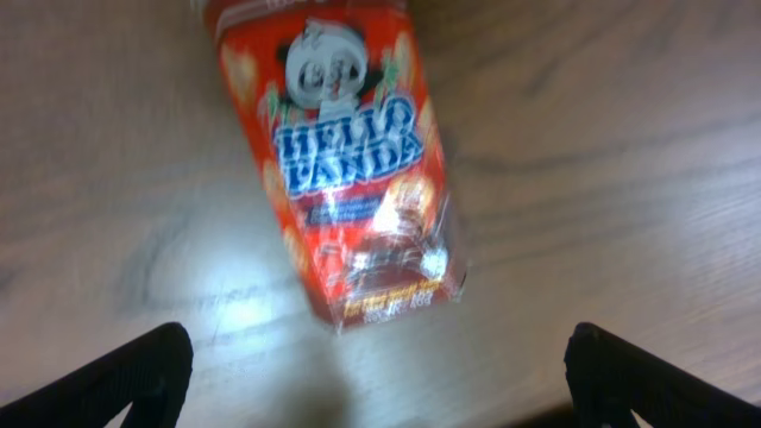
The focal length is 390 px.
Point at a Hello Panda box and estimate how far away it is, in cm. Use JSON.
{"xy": [321, 60], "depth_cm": 13.3}
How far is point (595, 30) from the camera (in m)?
0.19
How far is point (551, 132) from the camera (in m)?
0.20
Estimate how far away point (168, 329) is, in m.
0.09
